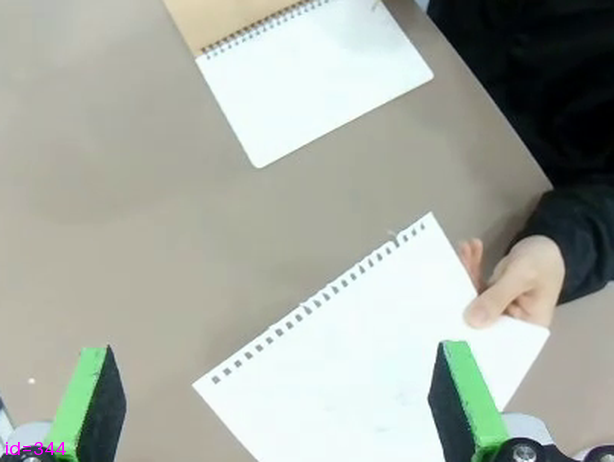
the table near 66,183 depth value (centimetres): 53.4
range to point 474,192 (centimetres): 52.6
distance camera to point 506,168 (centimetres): 53.1
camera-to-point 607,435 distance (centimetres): 47.4
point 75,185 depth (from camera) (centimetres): 53.3
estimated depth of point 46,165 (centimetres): 53.8
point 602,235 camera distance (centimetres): 42.8
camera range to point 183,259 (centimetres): 51.7
